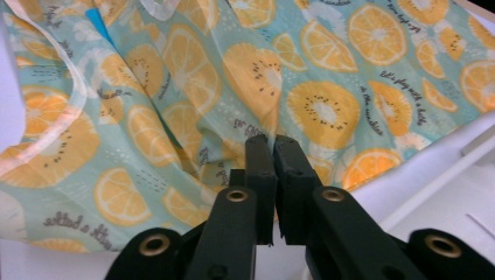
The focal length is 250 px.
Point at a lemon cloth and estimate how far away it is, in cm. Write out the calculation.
Pixel: (356, 76)
Edges: (27, 126), (459, 126)
Size in pixels = 459 - 27 = 432 px
Real size ≈ 29.7 cm
Depth = focal length * real size / size in pixels = 250 * 29.7 / 432 = 17.2 cm
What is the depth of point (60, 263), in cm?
12.7
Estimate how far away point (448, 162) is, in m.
0.184
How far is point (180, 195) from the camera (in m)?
0.138
